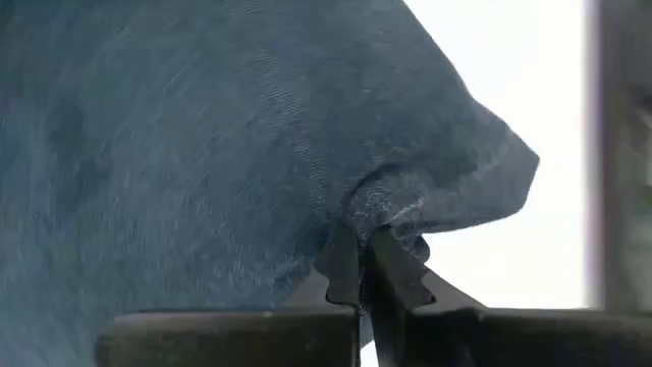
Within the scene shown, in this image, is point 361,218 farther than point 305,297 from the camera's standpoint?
Yes

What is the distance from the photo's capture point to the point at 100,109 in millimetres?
116

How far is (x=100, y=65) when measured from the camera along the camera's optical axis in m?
0.116

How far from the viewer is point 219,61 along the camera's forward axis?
11.1 cm

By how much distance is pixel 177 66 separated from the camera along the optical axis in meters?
0.112

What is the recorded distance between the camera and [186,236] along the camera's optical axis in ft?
0.379

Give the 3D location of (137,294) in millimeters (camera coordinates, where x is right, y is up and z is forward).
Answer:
(-70, -40, 121)

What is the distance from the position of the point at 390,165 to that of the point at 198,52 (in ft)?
0.246

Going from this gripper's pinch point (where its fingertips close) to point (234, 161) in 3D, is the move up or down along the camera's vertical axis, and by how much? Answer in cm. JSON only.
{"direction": "up", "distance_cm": 2.6}

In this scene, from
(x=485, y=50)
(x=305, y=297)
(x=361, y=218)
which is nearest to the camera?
(x=305, y=297)

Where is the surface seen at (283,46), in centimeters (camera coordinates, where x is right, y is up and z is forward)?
(-1.4, 4.6, 10.9)

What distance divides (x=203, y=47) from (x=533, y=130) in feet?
0.449

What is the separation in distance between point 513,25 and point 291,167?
0.354 ft

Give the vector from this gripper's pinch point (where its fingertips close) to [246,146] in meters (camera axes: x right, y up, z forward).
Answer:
(-0.038, 0.031, 0.001)

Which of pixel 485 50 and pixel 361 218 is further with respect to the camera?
pixel 485 50

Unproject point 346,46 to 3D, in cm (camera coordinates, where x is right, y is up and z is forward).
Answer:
(0.7, 4.5, 10.8)

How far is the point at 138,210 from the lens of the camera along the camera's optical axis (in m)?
0.116

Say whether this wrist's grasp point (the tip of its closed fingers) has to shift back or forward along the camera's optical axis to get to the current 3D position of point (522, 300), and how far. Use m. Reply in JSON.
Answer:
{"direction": "forward", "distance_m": 0.048}

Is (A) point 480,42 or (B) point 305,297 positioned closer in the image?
(B) point 305,297

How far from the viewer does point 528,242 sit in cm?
15.3

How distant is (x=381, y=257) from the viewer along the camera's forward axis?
0.083 m

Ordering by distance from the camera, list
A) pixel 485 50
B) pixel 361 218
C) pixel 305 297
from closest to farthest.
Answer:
1. pixel 305 297
2. pixel 361 218
3. pixel 485 50

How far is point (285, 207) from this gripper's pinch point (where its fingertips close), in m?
0.027

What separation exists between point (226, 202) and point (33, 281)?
82mm

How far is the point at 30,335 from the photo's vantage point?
5.04 inches

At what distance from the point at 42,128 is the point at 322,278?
12.1 cm

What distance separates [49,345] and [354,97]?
151 millimetres
